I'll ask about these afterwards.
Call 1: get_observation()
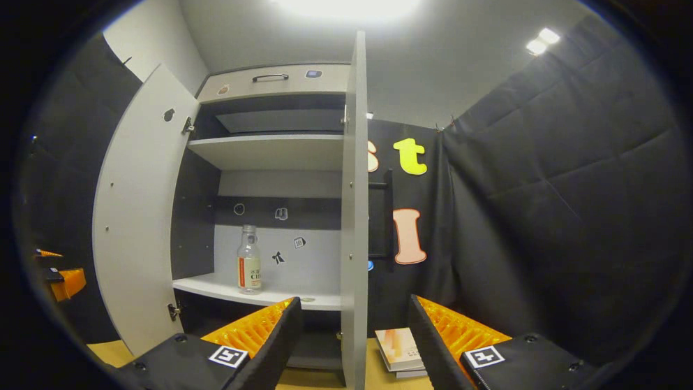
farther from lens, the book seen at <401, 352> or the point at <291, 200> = point at <291, 200>
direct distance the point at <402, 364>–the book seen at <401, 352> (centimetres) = 6.3
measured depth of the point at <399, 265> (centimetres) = 97.7
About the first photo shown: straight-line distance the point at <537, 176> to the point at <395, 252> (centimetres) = 73.7
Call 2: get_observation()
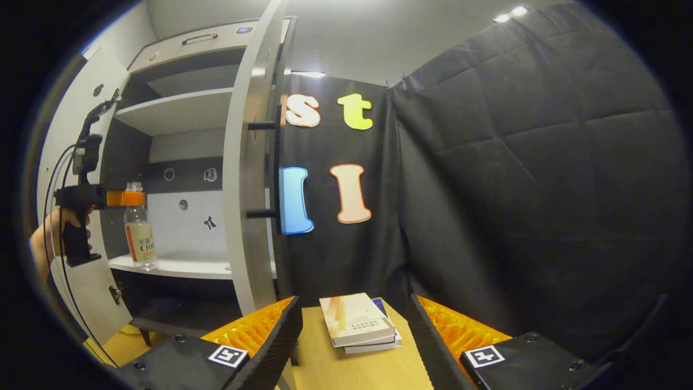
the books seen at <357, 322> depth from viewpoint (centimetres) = 54.3
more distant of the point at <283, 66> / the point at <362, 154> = point at <362, 154>
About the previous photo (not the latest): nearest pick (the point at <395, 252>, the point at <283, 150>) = point at <283, 150>
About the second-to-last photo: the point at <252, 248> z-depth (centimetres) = 56.1
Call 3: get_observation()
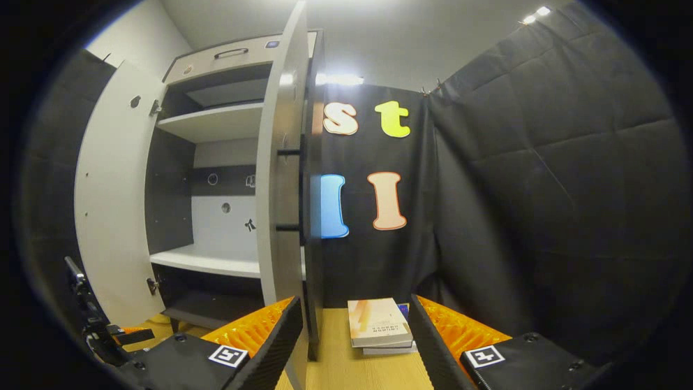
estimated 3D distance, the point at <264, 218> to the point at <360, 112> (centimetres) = 105.8
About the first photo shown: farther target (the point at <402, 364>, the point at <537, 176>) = point at <537, 176>
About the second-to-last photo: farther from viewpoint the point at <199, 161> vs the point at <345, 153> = point at <345, 153>
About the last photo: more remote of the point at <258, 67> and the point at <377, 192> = point at <377, 192>
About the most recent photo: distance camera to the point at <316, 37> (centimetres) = 49.3
